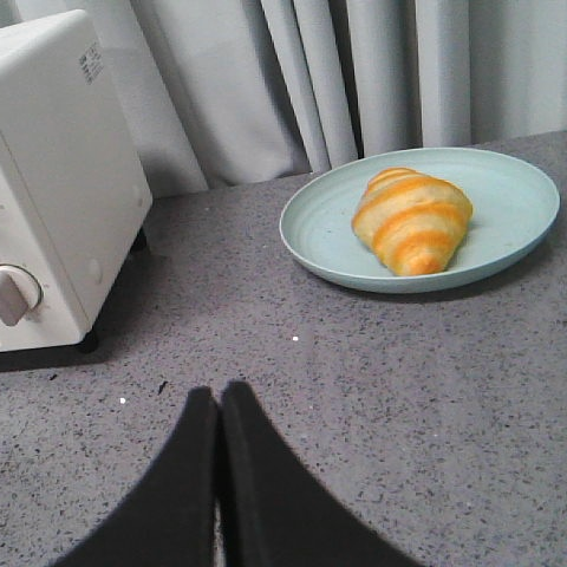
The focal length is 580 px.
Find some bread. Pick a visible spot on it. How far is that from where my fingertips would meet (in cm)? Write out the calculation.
Where the fingertips would meet: pixel (225, 428), depth ≈ 11.7 cm
Bread: pixel (412, 215), depth ≈ 40.5 cm
Forward = object depth − fingertip depth = 40.5 − 11.7 = 28.8 cm
Right of the fingertips ≈ 13.3 cm
Down from the fingertips ≈ -7.1 cm
Total distance = √(forward² + right² + down²) = √(28.8² + 13.3² + (-7.1)²) = 32.5 cm
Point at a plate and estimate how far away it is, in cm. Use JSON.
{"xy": [515, 200], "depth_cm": 44.4}
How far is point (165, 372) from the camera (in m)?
0.394
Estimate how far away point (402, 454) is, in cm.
29.7
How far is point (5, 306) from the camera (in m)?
0.369
